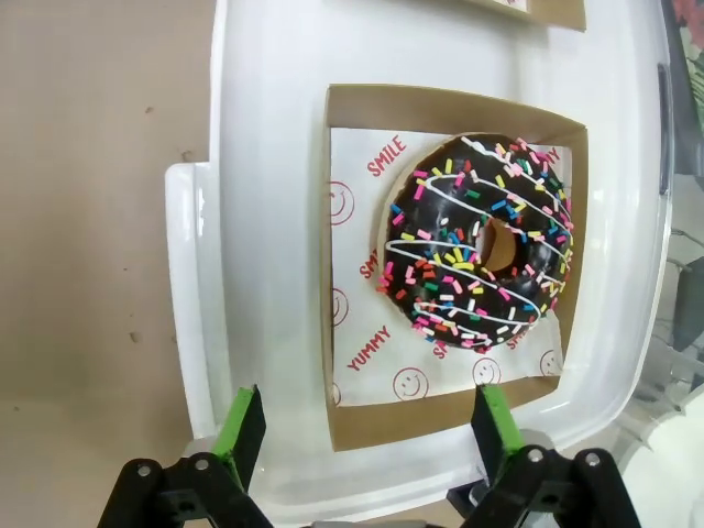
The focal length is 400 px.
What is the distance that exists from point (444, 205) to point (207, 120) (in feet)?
0.32

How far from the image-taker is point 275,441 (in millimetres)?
179

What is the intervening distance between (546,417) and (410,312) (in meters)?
0.16

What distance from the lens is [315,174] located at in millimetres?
155

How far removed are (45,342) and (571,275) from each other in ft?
0.82

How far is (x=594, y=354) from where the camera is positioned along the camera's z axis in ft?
0.81

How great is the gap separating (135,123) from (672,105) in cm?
31.3

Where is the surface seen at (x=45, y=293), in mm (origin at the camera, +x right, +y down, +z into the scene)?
(-131, 9, 134)

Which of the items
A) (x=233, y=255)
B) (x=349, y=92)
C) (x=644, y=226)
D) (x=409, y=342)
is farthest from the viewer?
(x=644, y=226)

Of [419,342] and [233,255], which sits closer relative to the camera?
[233,255]

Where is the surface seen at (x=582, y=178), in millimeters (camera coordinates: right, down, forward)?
(111, -45, 166)

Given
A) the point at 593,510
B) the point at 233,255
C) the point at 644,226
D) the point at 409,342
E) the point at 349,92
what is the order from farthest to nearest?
the point at 644,226, the point at 409,342, the point at 233,255, the point at 349,92, the point at 593,510

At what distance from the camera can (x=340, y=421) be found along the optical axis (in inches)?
6.73

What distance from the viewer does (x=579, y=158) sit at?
6.48 inches

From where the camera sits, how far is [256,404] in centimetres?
13.2

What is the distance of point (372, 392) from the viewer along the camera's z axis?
183 millimetres

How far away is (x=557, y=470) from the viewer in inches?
3.22

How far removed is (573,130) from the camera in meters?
0.16

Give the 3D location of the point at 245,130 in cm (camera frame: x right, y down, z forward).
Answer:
(-4.0, -5.3, 13.9)

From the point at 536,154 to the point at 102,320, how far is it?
0.642 ft

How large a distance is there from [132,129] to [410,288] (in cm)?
12.5

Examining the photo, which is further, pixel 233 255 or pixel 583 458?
pixel 233 255

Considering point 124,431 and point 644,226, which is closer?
point 124,431
